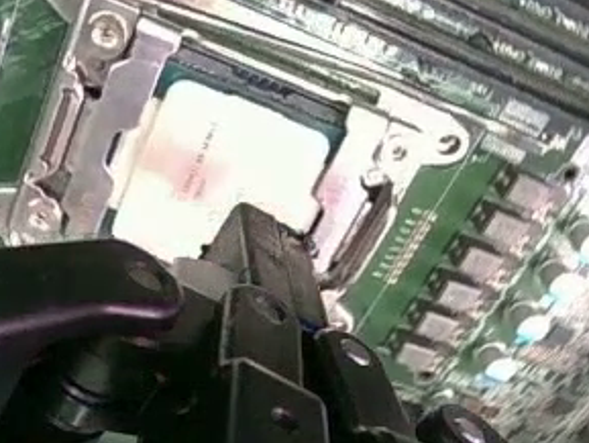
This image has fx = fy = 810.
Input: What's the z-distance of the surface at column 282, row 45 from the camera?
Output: 7.1 inches.
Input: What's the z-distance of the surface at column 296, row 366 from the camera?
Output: 4.4 inches.
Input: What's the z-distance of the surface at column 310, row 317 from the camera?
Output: 5.3 inches.
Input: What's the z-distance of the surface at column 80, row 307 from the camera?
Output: 3.8 inches.
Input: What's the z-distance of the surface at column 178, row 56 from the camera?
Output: 6.9 inches.
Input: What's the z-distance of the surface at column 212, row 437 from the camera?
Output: 3.4 inches.
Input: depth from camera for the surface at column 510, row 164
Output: 8.0 inches.
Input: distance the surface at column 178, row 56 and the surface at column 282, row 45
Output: 0.9 inches.
